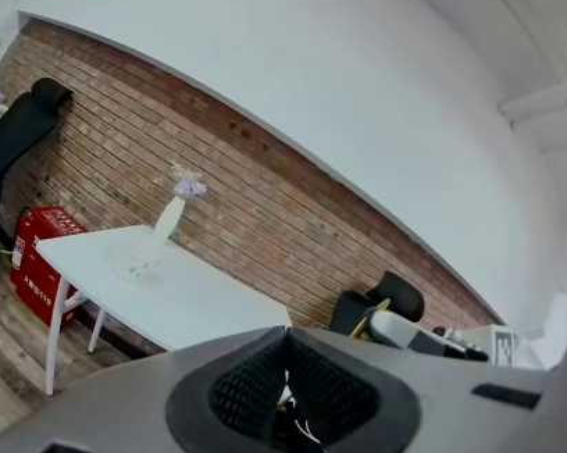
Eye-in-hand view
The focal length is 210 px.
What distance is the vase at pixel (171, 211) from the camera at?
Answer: Approx. 82.5 cm.
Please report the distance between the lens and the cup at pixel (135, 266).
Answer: Approx. 49.1 cm.
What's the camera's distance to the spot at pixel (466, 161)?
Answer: Approx. 99.9 cm.
